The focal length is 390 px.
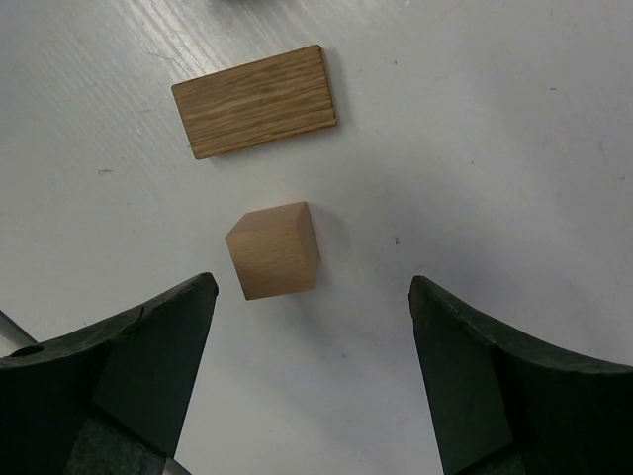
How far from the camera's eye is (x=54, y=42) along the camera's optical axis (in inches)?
6.26

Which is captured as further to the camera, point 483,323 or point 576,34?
point 576,34

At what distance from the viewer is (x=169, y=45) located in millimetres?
156

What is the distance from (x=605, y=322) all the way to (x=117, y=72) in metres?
0.247

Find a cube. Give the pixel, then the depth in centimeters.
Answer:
(274, 250), 15.2 centimeters

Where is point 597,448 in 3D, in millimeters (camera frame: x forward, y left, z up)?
(51, -36, -28)

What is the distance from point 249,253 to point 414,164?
0.078 meters

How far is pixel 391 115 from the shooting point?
0.158 metres

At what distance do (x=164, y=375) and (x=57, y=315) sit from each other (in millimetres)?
144

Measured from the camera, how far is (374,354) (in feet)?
0.655

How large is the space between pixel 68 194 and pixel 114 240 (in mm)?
30

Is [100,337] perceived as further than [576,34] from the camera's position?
No

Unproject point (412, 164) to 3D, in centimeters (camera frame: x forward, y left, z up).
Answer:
(16.4, -3.7, 3.0)

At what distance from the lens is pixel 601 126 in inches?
6.00

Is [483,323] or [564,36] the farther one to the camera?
[564,36]

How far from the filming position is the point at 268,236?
14.9 centimetres

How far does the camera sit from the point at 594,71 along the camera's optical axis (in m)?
0.146

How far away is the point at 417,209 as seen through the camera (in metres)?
0.171
